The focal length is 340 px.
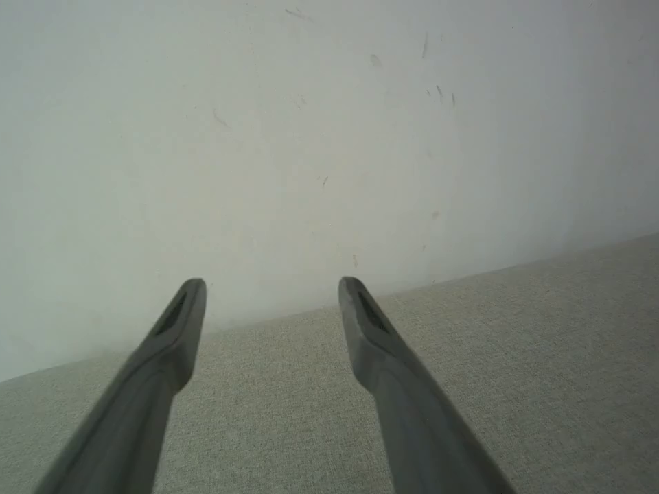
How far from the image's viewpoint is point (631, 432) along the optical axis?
0.205 metres

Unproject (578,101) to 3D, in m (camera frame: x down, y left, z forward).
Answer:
(-0.200, -0.339, 0.486)

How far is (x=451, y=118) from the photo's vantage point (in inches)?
18.14

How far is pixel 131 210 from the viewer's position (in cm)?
42.5

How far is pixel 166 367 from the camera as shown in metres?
0.077

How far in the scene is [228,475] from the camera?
0.693 ft

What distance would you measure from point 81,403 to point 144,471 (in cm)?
33.0

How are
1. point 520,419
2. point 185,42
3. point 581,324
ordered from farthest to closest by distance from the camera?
point 185,42, point 581,324, point 520,419

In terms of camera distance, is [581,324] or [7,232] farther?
[7,232]

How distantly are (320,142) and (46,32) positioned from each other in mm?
343

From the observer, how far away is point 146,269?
18.29 inches

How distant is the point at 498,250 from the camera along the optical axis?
0.566 metres

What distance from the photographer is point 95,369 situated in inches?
13.80

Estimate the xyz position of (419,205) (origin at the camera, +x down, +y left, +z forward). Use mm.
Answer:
(-60, -128, 506)

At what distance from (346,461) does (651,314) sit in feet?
0.897

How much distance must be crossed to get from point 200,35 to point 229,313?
0.385 m

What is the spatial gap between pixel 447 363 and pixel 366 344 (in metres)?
0.225

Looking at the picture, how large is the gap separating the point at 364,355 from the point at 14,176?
20.43 inches

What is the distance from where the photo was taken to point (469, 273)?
57.3cm

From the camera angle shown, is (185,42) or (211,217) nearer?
(185,42)

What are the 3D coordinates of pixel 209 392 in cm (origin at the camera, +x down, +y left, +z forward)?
(12.8, 10.6, 28.8)

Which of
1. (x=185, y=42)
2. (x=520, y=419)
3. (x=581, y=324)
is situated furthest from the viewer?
(x=185, y=42)

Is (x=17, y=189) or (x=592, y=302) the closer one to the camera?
(x=592, y=302)
